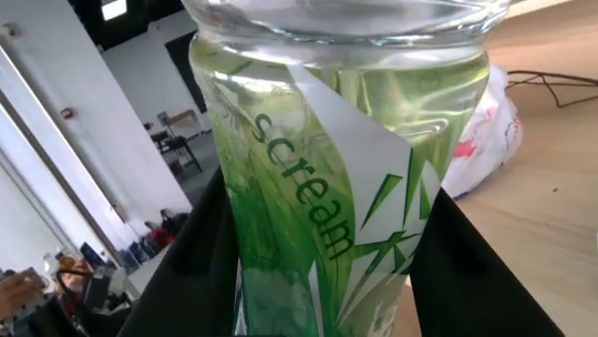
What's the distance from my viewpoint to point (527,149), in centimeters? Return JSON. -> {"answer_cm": 48.8}
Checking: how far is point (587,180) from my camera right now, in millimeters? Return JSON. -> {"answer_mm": 387}
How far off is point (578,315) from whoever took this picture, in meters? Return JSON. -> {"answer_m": 0.270}
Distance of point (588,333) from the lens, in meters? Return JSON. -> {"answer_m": 0.257}
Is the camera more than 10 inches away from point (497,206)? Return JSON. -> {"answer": true}
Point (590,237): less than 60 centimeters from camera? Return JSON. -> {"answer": true}
